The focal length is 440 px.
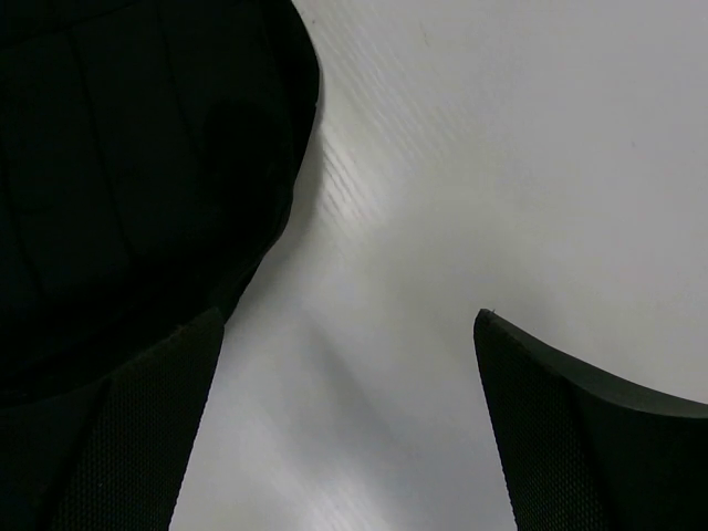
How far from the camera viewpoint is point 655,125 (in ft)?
0.71

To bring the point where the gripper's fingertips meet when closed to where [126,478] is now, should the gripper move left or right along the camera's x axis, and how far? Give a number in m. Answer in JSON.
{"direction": "left", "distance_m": 0.044}

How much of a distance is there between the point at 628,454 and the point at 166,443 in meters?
0.10

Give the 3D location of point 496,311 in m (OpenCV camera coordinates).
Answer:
(0.070, 0.026, 0.229)

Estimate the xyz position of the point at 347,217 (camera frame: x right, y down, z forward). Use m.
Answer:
(-0.008, -0.024, 0.228)

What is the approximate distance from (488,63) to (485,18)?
0.02 m

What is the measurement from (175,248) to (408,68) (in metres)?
0.15

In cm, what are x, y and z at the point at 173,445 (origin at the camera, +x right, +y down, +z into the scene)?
(-4.9, 4.7, 11.1)

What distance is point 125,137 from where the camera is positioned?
0.651 feet

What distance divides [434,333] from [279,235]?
9.6cm

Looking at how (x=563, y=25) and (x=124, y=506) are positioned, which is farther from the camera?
(x=563, y=25)

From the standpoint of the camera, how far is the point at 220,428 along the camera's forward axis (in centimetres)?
24.0

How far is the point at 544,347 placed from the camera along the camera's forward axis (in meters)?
0.11

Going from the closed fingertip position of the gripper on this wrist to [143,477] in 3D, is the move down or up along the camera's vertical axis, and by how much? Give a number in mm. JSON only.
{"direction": "down", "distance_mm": 29}

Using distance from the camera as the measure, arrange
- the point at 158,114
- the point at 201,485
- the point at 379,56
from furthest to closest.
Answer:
1. the point at 201,485
2. the point at 379,56
3. the point at 158,114

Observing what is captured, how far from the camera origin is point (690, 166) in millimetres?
218

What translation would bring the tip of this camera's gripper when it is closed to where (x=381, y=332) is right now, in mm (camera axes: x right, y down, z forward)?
(15, 18, 83)

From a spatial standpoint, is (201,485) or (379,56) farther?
(201,485)

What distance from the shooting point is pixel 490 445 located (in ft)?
0.77

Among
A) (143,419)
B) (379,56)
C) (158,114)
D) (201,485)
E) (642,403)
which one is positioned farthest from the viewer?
(201,485)

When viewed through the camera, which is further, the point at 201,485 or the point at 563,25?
the point at 201,485

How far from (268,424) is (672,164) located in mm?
252

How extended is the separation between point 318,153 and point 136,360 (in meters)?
0.15

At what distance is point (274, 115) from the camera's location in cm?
19.8

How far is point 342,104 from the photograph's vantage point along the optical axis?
0.22 metres

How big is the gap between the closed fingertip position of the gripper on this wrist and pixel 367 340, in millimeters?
87

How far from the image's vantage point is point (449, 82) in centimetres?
22.1
